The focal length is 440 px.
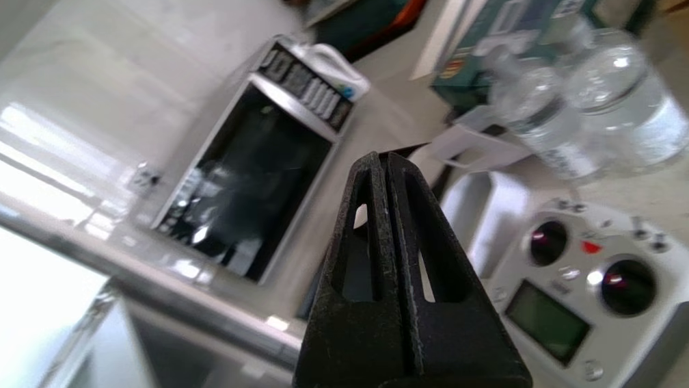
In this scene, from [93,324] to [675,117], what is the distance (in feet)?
2.448

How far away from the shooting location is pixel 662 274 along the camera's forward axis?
0.352m

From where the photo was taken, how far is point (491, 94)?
49.0 cm

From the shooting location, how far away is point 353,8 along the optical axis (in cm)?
118.3

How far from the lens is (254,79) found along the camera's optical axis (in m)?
0.951

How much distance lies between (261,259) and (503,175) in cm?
60.6

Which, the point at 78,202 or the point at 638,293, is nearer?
the point at 638,293

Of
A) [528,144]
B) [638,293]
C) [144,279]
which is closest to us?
[638,293]

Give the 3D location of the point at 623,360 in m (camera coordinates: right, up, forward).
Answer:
(0.218, -0.130, 0.345)

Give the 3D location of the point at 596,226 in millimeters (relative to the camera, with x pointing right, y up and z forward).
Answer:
(240, -31, 417)

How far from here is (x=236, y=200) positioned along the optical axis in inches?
38.00

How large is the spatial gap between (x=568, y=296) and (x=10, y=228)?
0.662 meters

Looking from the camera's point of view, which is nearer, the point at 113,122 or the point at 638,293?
the point at 638,293

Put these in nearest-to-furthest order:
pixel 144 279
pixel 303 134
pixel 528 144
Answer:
1. pixel 528 144
2. pixel 144 279
3. pixel 303 134

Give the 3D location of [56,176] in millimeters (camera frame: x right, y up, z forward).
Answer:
(-699, 42, 1065)

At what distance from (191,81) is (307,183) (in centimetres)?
50.0

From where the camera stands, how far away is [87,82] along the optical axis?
1.111 meters

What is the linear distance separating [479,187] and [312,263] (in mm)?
425

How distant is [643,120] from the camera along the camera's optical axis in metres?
0.421

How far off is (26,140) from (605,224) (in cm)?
118.9

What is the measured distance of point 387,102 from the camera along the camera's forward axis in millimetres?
1048

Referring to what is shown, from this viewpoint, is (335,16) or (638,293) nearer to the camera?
(638,293)

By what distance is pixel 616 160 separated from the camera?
47.8 cm
